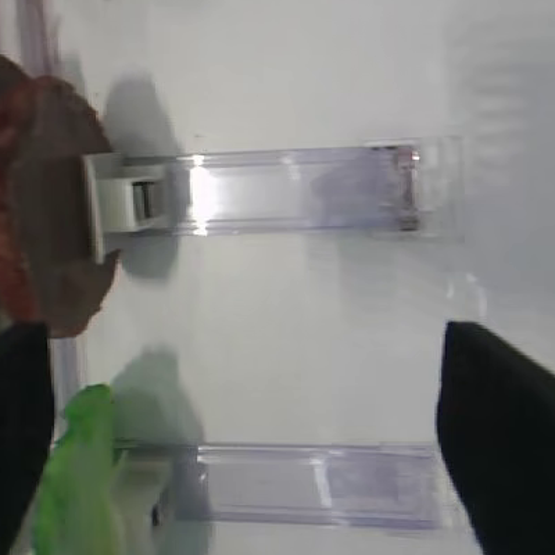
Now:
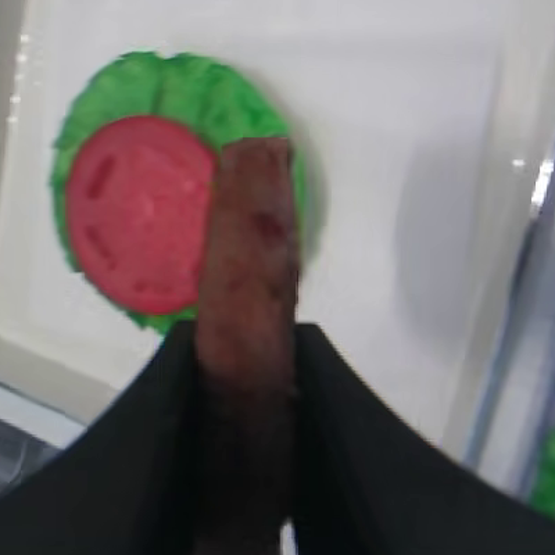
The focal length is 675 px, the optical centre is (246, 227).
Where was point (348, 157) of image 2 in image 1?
out of view
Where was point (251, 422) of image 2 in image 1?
moved
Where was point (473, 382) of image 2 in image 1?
hidden
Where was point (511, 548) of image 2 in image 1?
on the gripper
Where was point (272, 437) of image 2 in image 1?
moved
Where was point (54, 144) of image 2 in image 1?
out of view
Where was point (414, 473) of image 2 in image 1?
on the gripper
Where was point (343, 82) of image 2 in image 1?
out of view
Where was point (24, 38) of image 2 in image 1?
out of view
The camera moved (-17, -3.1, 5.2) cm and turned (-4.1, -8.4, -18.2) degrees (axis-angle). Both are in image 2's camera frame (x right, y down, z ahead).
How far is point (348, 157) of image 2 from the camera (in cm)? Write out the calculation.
Same point in image 1: out of view, so can't triangulate
Depth by eye: about 28.1 cm
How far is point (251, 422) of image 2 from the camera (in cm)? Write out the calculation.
Same point in image 1: it moved, so can't triangulate
Depth by eye: about 9.7 cm
